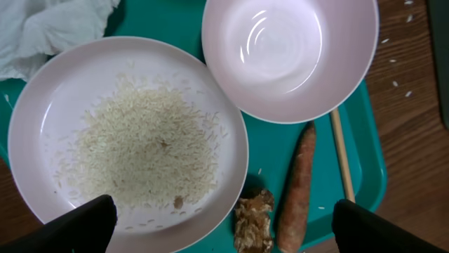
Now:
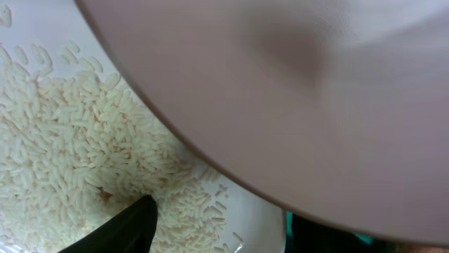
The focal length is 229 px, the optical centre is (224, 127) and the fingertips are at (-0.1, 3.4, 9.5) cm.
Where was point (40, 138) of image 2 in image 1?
[136, 116]
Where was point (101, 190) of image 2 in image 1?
[163, 142]
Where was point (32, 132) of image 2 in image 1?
[132, 113]
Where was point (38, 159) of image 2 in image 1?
[134, 126]
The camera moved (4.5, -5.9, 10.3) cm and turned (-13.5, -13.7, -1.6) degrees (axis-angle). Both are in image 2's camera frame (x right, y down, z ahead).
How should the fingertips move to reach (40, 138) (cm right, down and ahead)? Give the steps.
In image 1: (136, 116)
Lens distortion: small
Without the rotation = (136, 116) rotated by (13.5, 13.7, 1.6) degrees = (194, 61)
Shift in x = 194 - 40 = 154 px
Pixels from centre = 194 - 224 = -30 px
Depth = (focal length * move right - pixels from centre * move ahead) / shift = (229 * 4.5 - (-30) * 10.3) / 154 = (1030.5 - (-309)) / 154 = 1339.5 / 154 = 8.7 cm
Right of the camera = (x - centre x) * depth / focal length = (40 - 224) * 8.7 / 229 = -7.0 cm
Down from the camera = (y - centre y) * depth / focal length = (138 - 127) * 8.7 / 229 = 0.4 cm
Offset = (right, down, depth) - fingertips = (-7.0, 0.4, 8.7) - (-0.1, 3.4, 9.5) = (-6.9, -3.0, -0.8) cm
Between the fingers? no
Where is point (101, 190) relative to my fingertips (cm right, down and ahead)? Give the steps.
In image 1: (163, 142)
Lens distortion: small
Without the rotation = (163, 142) rotated by (13.5, 13.7, 1.6) degrees = (219, 87)
Shift in x = 219 - 101 = 118 px
Pixels from centre = 219 - 224 = -5 px
Depth = (focal length * move right - pixels from centre * move ahead) / shift = (229 * 4.5 - (-5) * 10.3) / 118 = (1030.5 - (-51.5)) / 118 = 1082 / 118 = 9.2 cm
Right of the camera = (x - centre x) * depth / focal length = (101 - 224) * 9.2 / 229 = -4.9 cm
Down from the camera = (y - centre y) * depth / focal length = (190 - 127) * 9.2 / 229 = 2.5 cm
Offset = (right, down, depth) - fingertips = (-4.9, 2.5, 9.2) - (-0.1, 3.4, 9.5) = (-4.8, -0.9, -0.3) cm
Between the fingers? maybe
